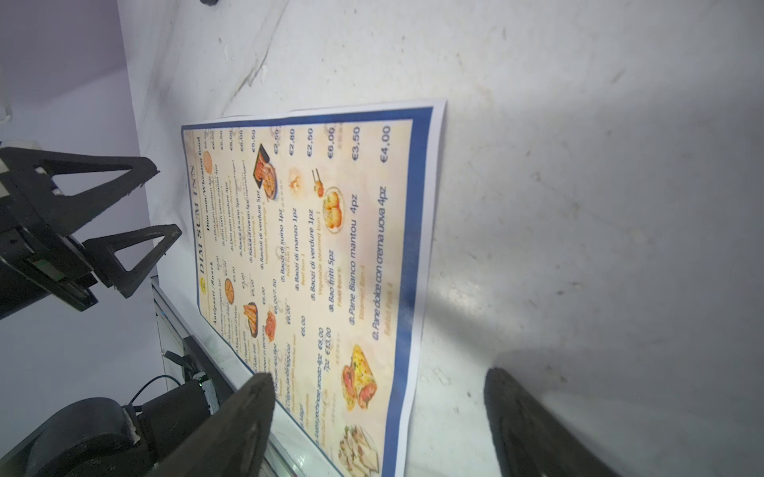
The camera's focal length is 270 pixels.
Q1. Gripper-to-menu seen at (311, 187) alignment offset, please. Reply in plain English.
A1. Slide 38 mm to the left and 42 mm up.

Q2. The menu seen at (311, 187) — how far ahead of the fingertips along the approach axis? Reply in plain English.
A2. It's 81 mm.

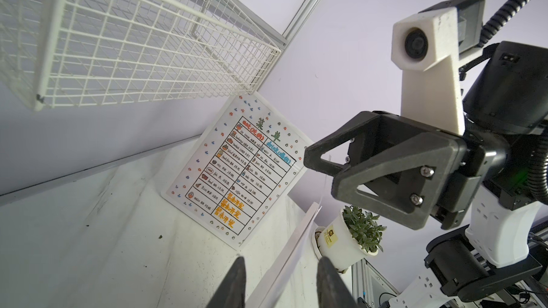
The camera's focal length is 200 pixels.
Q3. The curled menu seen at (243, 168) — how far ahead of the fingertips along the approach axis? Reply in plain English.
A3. It's 338 mm.

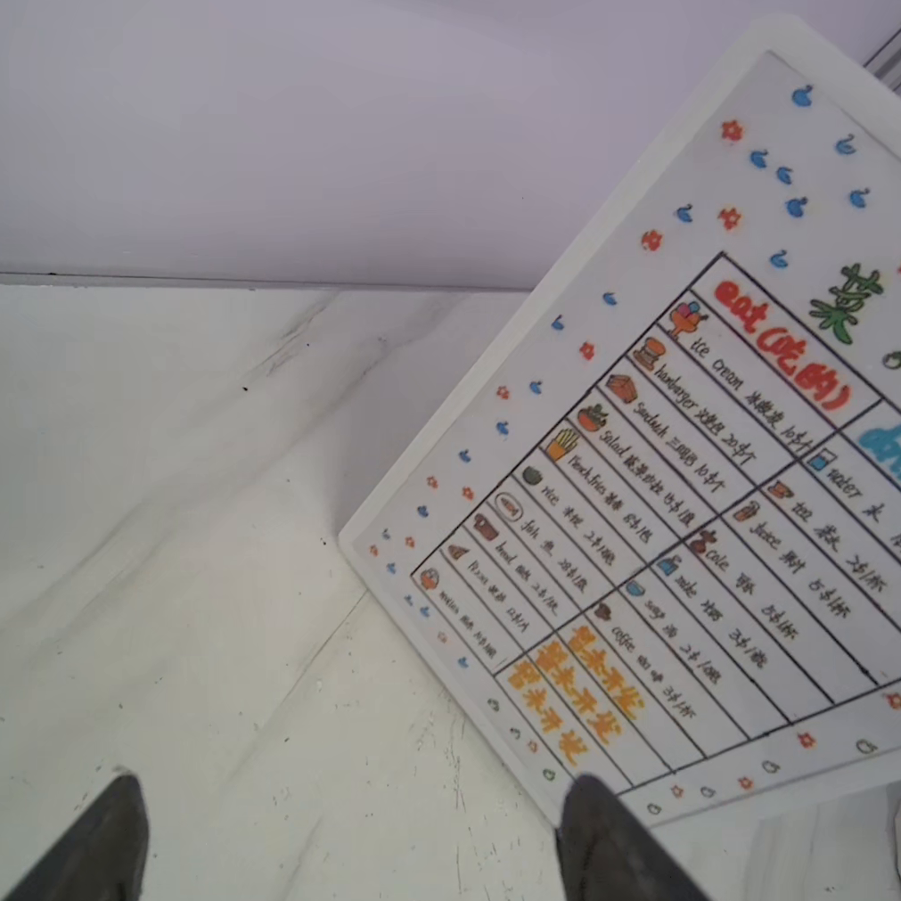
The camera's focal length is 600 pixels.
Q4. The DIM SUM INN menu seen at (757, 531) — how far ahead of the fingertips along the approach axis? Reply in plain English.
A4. It's 140 mm.

